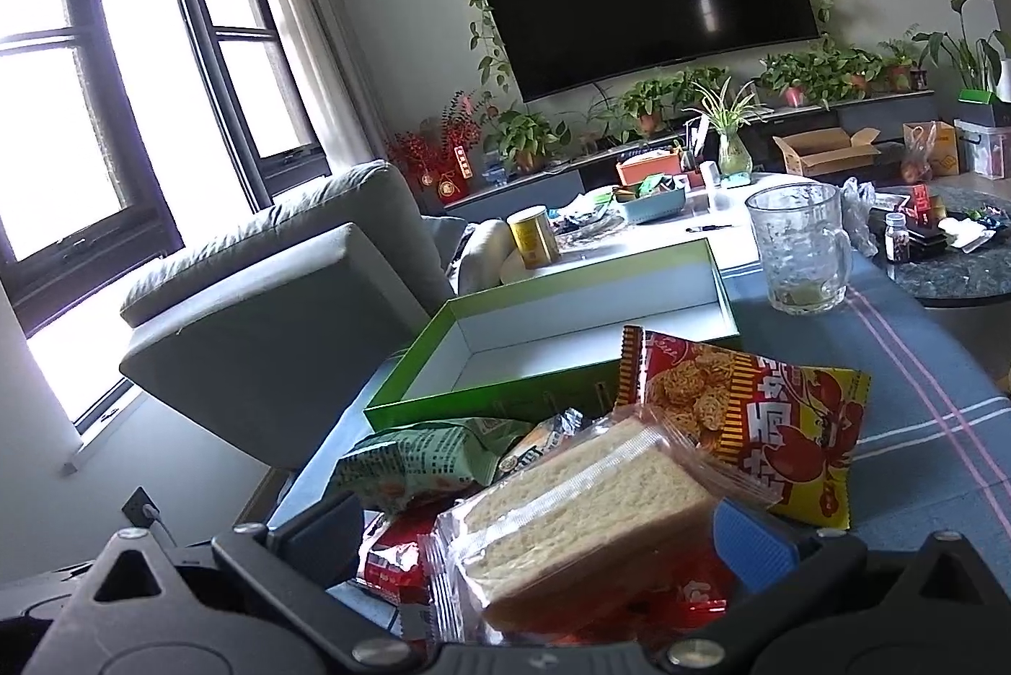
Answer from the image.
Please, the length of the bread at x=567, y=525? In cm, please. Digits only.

9.4

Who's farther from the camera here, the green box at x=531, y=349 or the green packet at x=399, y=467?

green box

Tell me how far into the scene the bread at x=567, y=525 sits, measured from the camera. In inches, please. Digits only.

8.0

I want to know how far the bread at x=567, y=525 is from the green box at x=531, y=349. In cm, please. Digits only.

32.8

